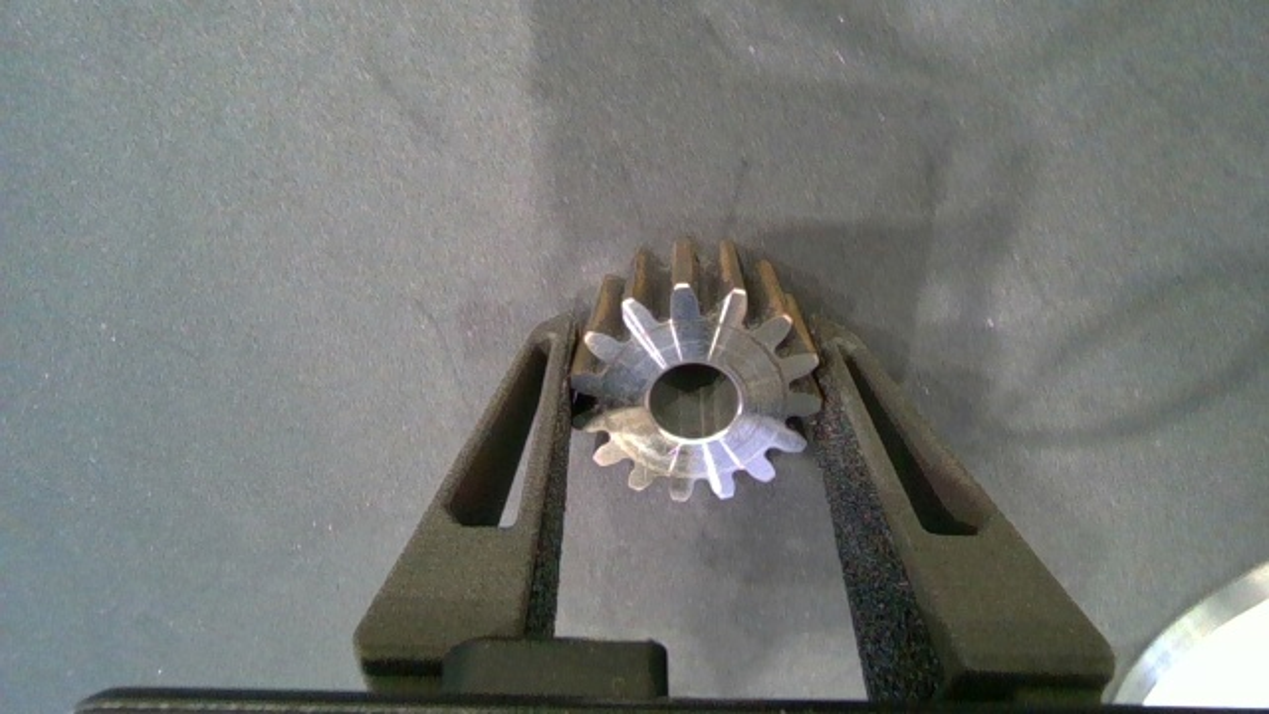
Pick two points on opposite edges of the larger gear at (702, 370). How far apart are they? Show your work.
True span: about 3.6 cm
Opposite edges: (598, 401), (807, 339)
Apparent span = sqrt((807 - 598)^2 + (401 - 339)^2) = 218 px
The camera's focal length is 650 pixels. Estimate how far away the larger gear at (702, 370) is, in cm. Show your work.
Distance = focal length * true span / apparent span = 650 * 3.6 / 218 = 10.7 cm
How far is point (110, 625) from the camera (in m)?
0.183
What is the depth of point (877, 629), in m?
0.082
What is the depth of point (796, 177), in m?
0.114
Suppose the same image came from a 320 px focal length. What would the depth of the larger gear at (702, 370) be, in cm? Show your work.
Distance = focal length * true span / apparent span = 320 * 3.6 / 218 = 5.3 cm
